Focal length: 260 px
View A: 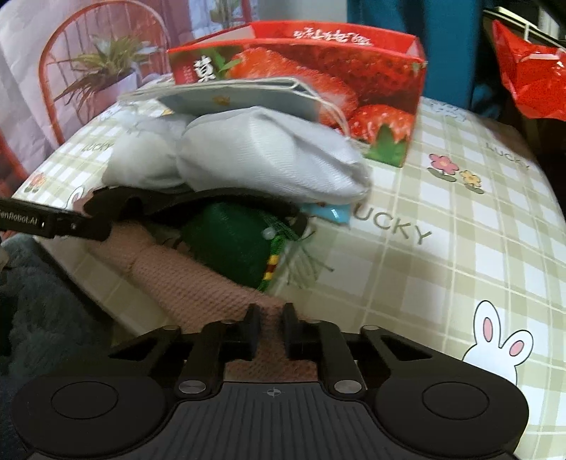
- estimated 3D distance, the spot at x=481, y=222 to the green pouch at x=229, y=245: 25 cm
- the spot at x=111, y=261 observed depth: 20 cm
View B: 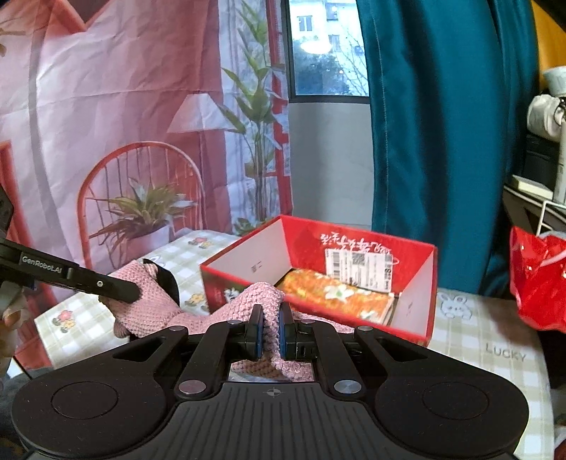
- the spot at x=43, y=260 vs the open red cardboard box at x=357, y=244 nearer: The spot at x=43, y=260
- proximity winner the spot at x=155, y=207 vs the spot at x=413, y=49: The spot at x=413, y=49
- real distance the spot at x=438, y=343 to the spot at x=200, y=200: 74 cm
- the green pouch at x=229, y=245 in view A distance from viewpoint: 18 cm
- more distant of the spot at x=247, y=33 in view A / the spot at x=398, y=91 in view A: The spot at x=247, y=33 in view A
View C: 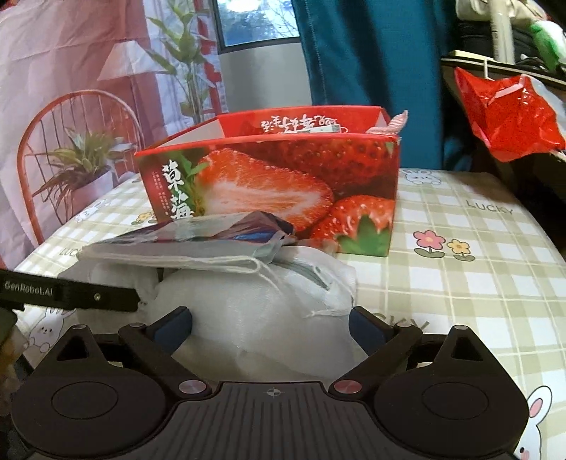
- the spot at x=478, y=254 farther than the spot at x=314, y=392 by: 18 cm
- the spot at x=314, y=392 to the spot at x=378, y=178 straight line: 20 cm
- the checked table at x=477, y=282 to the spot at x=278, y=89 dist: 200 cm
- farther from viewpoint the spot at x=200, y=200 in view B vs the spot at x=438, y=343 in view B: The spot at x=200, y=200 in view B
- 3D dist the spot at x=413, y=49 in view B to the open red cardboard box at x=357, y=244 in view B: 40 cm
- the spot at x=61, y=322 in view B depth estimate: 41 cm
